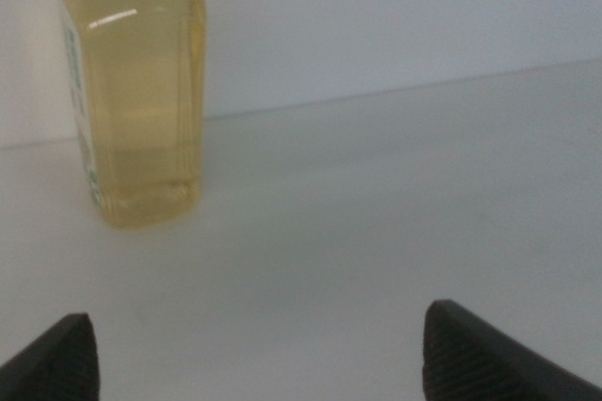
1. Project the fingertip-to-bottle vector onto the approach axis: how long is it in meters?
Approx. 0.164 metres
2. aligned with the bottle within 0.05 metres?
No
